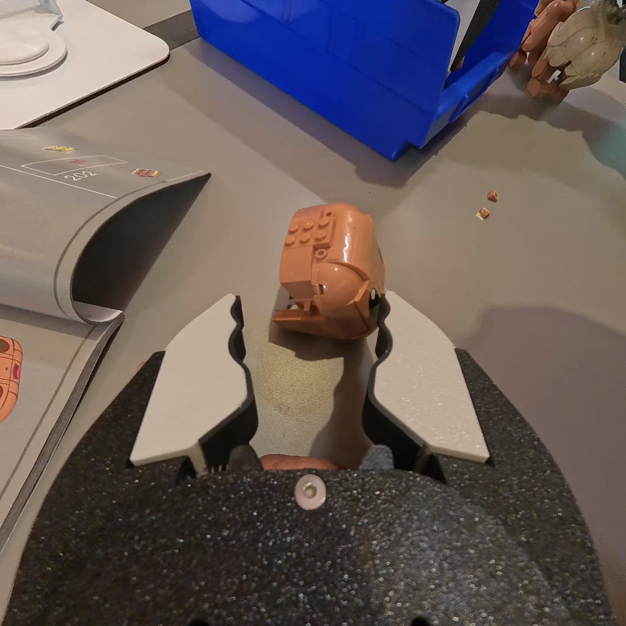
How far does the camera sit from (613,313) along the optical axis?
8.33 inches

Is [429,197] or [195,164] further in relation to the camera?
[429,197]

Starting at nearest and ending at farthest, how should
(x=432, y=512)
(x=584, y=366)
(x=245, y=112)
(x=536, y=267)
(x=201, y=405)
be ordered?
(x=432, y=512)
(x=201, y=405)
(x=584, y=366)
(x=536, y=267)
(x=245, y=112)

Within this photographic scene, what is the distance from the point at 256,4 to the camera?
22.3 centimetres

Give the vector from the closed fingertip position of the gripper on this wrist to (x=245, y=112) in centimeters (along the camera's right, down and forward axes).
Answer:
(-6.3, -17.9, 10.4)

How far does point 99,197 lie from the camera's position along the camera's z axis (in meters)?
0.131

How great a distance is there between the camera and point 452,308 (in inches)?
7.52

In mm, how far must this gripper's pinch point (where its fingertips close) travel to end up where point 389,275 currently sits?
79

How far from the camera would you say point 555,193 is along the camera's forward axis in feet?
0.876

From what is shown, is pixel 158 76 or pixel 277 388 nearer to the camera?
pixel 277 388

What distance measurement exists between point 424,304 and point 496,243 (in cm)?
10.1

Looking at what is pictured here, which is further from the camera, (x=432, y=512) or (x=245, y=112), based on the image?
(x=245, y=112)

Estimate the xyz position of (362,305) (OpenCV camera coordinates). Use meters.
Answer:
(0.023, -0.003, 0.122)

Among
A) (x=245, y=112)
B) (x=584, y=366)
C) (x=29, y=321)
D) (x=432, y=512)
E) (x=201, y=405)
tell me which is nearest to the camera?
(x=432, y=512)

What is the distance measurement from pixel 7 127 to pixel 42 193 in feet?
0.468

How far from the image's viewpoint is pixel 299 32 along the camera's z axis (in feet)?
0.710

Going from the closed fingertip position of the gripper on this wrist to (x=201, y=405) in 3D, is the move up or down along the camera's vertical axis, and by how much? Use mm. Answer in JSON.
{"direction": "down", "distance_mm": 34}

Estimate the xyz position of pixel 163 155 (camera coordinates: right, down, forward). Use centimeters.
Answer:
(-12.0, -12.7, 21.1)

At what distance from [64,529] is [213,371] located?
42 mm

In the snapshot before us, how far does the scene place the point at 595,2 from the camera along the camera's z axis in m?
0.282

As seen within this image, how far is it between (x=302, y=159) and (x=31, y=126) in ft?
0.690

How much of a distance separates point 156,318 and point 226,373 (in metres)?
0.103

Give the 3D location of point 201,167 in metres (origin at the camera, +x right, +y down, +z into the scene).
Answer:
(-0.090, -0.118, 0.212)

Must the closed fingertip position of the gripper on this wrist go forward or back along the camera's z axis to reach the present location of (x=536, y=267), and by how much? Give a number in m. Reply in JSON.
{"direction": "forward", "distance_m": 0.076}

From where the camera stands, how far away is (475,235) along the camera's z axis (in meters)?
0.226

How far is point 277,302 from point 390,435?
11.9 cm

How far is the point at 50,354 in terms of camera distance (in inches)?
5.20
